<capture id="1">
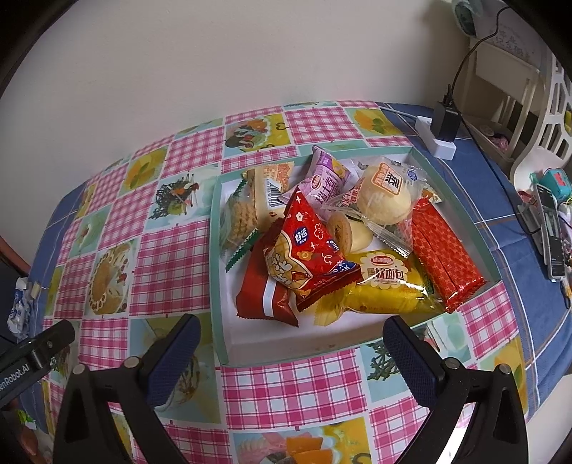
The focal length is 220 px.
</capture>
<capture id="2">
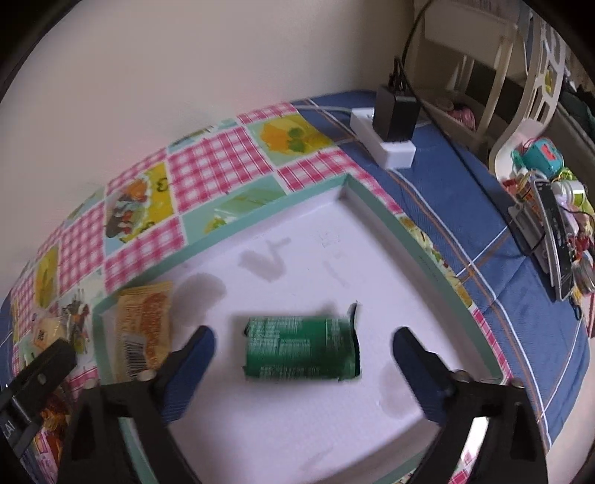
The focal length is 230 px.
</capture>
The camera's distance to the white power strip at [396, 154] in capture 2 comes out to 9 in.
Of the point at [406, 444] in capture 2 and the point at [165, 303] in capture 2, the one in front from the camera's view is the point at [406, 444] in capture 2.
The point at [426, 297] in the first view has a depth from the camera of 6 in.
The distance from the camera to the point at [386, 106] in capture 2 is 8 in.
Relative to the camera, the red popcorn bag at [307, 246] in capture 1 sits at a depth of 6 in.
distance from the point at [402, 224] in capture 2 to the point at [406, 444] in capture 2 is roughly 7 in
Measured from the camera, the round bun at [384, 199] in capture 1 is 6 in away.
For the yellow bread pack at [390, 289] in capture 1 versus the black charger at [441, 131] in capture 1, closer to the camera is the yellow bread pack.
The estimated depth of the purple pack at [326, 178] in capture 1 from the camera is 9 in.
